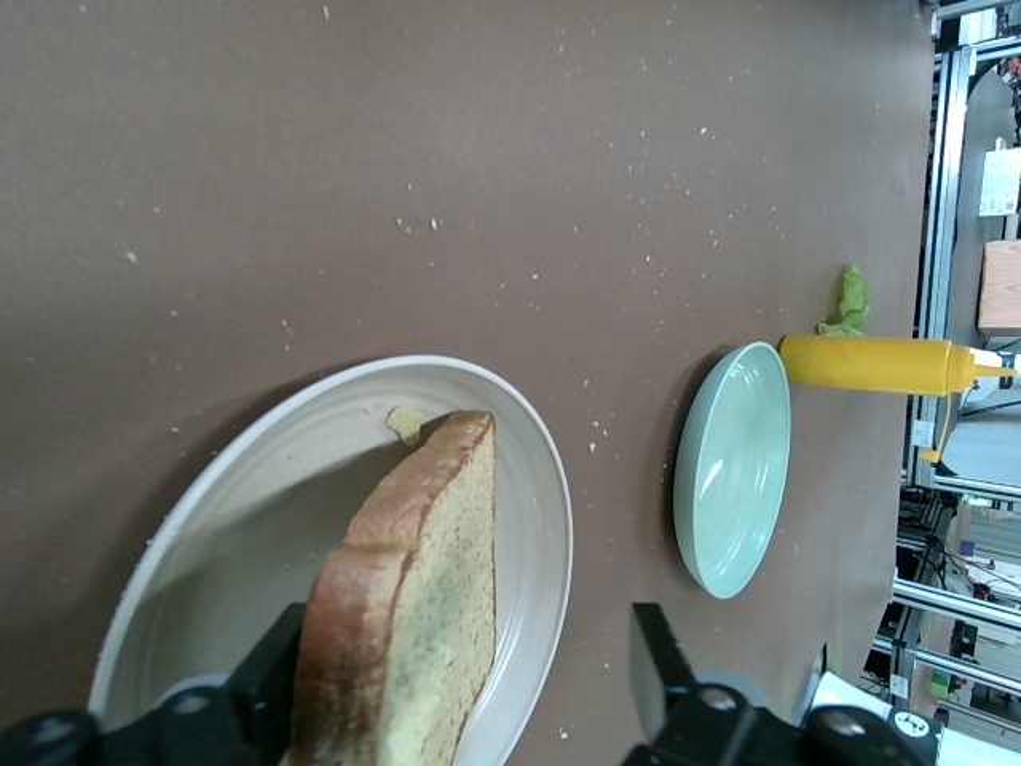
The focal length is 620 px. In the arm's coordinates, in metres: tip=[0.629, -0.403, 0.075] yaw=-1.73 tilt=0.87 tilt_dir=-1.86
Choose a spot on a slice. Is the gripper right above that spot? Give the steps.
Slice: pixel (399, 634)
Where the gripper would land: (435, 603)
Gap right in the image: about -0.027 m
Gap up in the image: about 0.012 m (measured parallel to the ground, though from here the point appears below the landing spot)
Image right, in the arm's axes = (cos(yaw), sin(yaw)) = (cos(-1.73), sin(-1.73)) = (-0.159, -0.987)
Image up, in the arm's axes = (-sin(yaw), cos(yaw)) = (0.987, -0.159)
Move = gap right * image right + gap up * image up = -0.027 * (-0.159, -0.987) + 0.012 * (0.987, -0.159) = (0.016, 0.025) m
New position = tip + move = (0.629, -0.403) + (0.016, 0.025) = (0.645, -0.378) m
Distance to move = sqrt(0.016^2 + 0.025^2) = 0.030 m
Lined up (within 0.02 m)? 0.030 >= 0.02, so no
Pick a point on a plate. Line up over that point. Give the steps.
Plate: pixel (736, 439)
Where the gripper would land: (435, 603)
Gap right in the image: about 0.383 m
Gap up in the image: about -0.047 m (measured parallel to the ground, though from here the point appears above the landing spot)
Image right, in the arm's axes = (cos(yaw), sin(yaw)) = (cos(-1.73), sin(-1.73)) = (-0.159, -0.987)
Image up, in the arm's axes = (-sin(yaw), cos(yaw)) = (0.987, -0.159)
Move = gap right * image right + gap up * image up = 0.383 * (-0.159, -0.987) + (-0.047) * (0.987, -0.159) = (-0.107, -0.371) m
New position = tip + move = (0.629, -0.403) + (-0.107, -0.371) = (0.522, -0.774) m
Distance to move = sqrt((-0.107)^2 + (-0.371)^2) = 0.386 m
Already lined up (within 0.02 m)? 0.386 >= 0.02, so no
